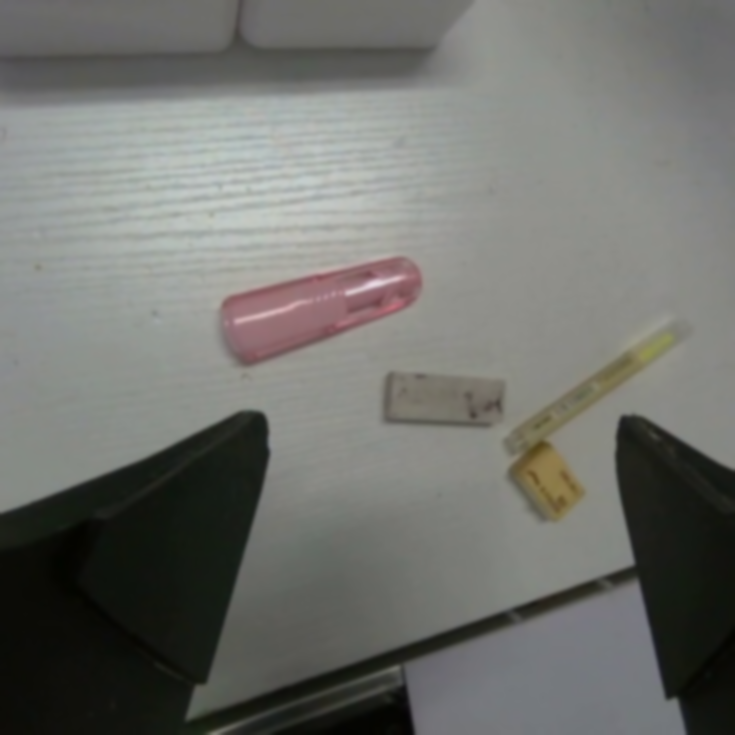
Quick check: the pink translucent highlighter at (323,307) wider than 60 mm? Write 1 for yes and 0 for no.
0
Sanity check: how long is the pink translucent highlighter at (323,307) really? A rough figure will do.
86 mm
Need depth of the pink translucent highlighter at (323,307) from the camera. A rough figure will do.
258 mm
